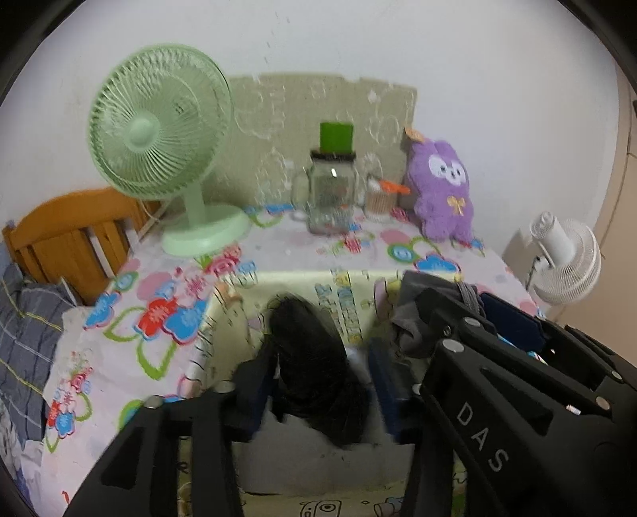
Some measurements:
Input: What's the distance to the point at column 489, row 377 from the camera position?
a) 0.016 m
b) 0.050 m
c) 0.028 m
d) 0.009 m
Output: b) 0.050 m
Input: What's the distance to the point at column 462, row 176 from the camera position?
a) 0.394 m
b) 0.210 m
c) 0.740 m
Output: a) 0.394 m
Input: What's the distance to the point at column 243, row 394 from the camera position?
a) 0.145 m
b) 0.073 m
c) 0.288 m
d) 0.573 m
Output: b) 0.073 m
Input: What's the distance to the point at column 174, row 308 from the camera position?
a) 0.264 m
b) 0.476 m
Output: a) 0.264 m
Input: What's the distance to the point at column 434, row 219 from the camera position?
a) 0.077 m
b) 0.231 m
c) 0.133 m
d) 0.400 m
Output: d) 0.400 m
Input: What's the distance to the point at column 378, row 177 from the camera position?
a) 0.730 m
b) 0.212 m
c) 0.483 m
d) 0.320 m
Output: c) 0.483 m
